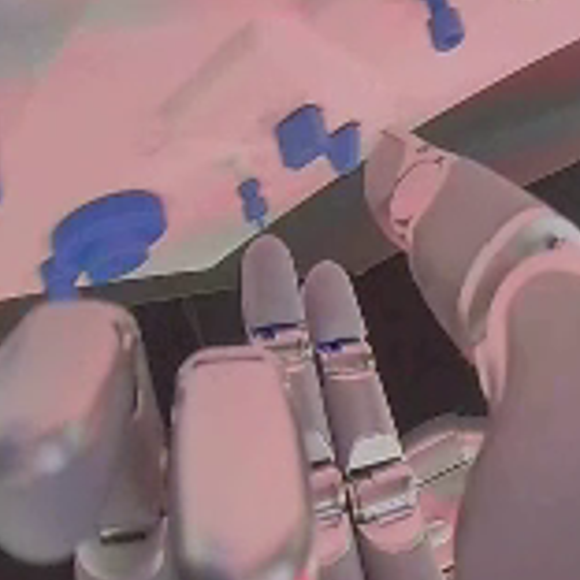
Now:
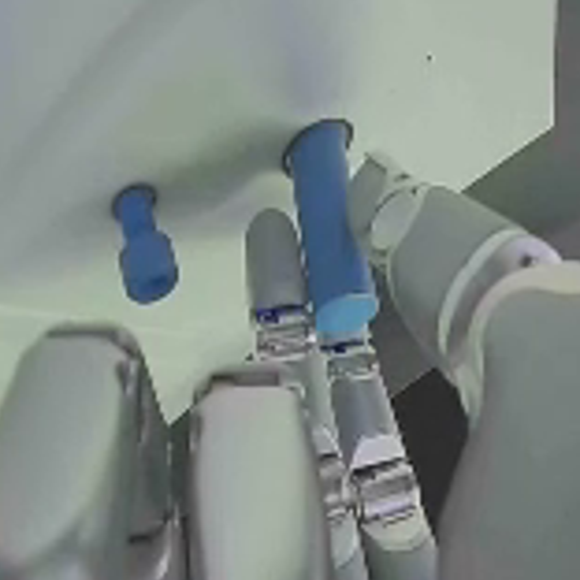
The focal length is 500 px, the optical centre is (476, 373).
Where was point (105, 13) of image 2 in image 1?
out of view
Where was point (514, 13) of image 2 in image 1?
out of view
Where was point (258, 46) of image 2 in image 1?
out of view
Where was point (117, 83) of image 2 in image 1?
out of view
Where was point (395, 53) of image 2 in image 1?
out of view
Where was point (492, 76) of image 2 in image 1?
out of view
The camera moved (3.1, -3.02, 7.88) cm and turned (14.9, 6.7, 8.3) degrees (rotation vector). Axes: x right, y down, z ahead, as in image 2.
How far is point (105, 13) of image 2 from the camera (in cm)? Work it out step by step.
Same point in image 1: out of view, so can't triangulate
Depth ≈ 6.2 cm
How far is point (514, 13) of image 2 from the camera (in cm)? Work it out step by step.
Same point in image 1: out of view, so can't triangulate
Depth ≈ 13.7 cm
